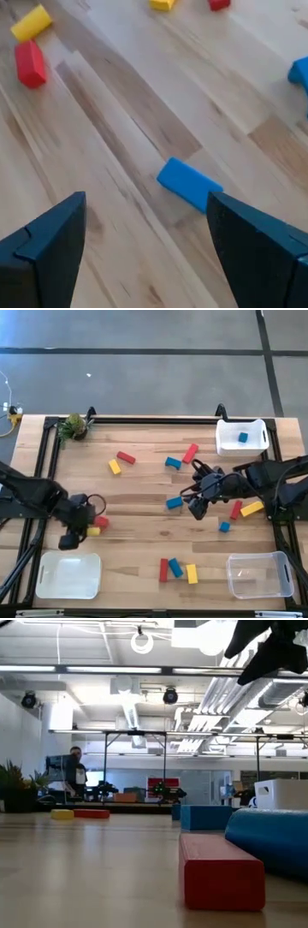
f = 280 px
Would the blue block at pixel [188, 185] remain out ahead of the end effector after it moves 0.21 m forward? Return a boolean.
false
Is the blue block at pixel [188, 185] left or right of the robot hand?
right
